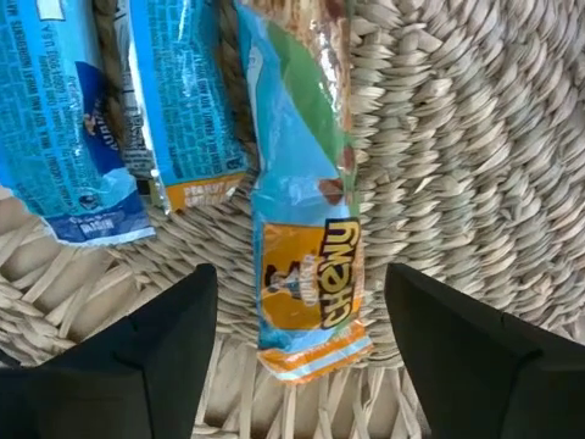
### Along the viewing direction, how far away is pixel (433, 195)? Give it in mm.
Roughly 128 millimetres from the viewpoint.

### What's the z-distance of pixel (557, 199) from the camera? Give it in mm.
130 millimetres or so.

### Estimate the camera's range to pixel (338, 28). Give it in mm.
That's 96 millimetres.

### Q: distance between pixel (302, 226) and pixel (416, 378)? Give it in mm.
45 millimetres or so.

